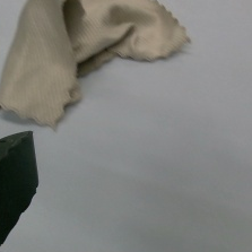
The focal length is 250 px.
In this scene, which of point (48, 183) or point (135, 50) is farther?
point (135, 50)

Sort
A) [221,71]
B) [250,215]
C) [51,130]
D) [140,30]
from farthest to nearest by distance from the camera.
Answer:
[140,30] → [221,71] → [51,130] → [250,215]

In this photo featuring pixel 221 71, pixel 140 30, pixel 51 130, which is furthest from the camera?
pixel 140 30

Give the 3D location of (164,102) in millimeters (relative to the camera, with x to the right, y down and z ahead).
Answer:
(32, -20, 205)

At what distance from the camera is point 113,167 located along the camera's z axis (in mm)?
173

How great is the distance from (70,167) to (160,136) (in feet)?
0.228

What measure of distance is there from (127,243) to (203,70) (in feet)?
0.528

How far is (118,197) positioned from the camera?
162 mm

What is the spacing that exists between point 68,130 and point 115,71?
0.073m

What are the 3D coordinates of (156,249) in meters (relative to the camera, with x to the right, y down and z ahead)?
(0.018, 0.072, 0.144)

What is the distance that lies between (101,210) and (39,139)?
7.3cm

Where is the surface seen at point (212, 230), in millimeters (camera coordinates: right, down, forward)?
(52, 64, 148)

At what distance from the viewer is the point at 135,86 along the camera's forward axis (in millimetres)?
216

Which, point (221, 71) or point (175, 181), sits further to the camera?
point (221, 71)

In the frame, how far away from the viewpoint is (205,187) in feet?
0.537

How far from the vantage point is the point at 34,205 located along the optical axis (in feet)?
0.523

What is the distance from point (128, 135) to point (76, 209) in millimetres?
65

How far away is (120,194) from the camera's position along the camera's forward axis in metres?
0.162

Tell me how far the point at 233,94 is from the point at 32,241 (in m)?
0.187

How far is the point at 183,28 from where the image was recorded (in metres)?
0.246

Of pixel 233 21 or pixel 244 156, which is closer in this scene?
pixel 244 156

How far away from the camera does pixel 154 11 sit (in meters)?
0.264

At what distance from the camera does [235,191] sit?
0.528 ft
